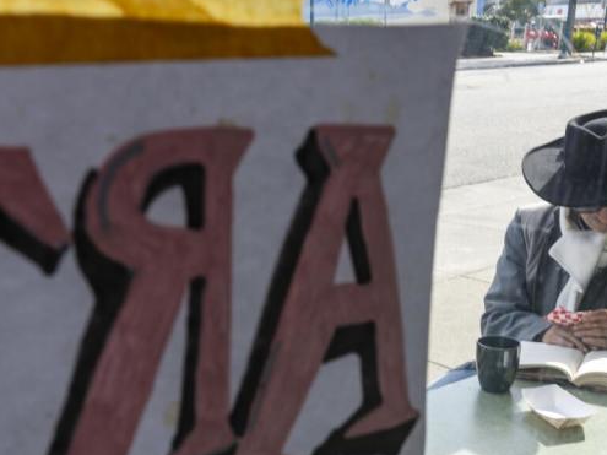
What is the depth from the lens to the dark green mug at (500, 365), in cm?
157.9
